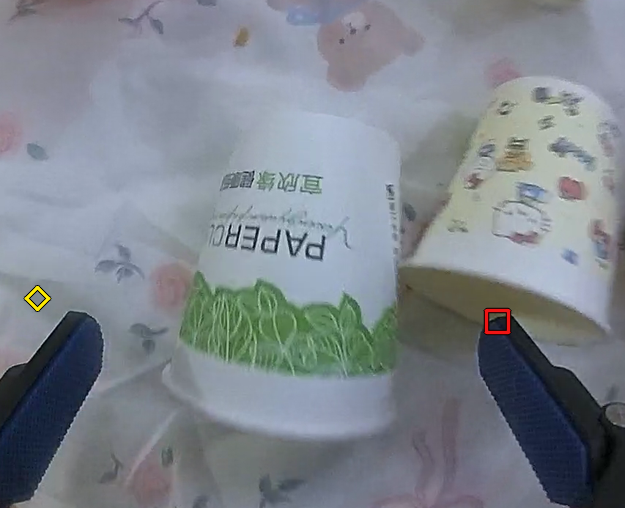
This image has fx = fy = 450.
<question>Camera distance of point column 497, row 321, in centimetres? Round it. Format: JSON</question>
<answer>{"value_cm": 11}</answer>
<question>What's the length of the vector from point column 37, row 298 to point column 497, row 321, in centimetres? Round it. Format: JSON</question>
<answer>{"value_cm": 16}</answer>
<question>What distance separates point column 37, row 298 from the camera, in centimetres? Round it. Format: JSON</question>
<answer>{"value_cm": 15}</answer>
